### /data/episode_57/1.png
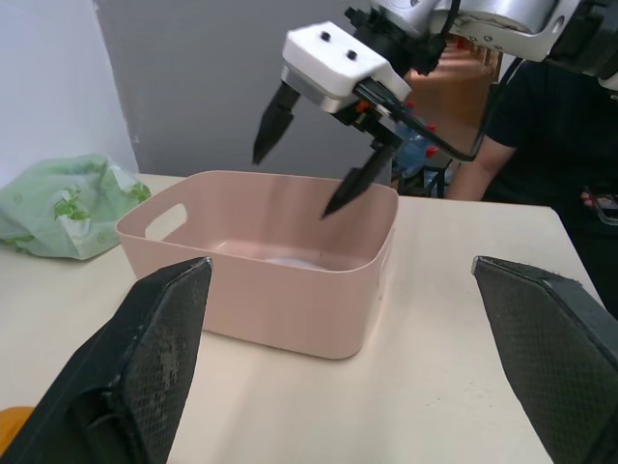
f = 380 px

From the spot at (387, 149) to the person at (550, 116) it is 733 mm.
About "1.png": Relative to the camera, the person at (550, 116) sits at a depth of 803 mm.
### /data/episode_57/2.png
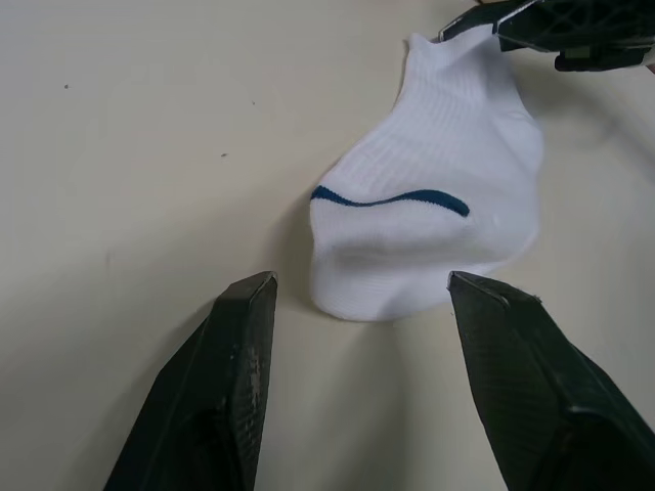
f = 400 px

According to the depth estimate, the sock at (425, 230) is 107 mm from the camera.
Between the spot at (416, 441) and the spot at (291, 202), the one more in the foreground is the spot at (416, 441).
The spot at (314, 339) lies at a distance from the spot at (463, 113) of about 148 mm.
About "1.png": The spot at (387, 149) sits 261 mm from the camera.
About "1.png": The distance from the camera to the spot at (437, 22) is 259 mm.
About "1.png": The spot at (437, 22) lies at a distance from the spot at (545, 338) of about 251 mm.
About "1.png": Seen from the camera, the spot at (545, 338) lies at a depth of 72 mm.
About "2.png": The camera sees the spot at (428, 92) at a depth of 193 mm.
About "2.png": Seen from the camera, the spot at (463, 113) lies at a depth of 198 mm.
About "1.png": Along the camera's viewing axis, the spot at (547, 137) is 817 mm out.
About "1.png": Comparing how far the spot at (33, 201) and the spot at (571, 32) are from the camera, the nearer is the spot at (571, 32).
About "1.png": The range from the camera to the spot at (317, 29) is 217 mm.
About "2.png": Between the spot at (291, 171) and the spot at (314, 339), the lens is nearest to the spot at (314, 339).
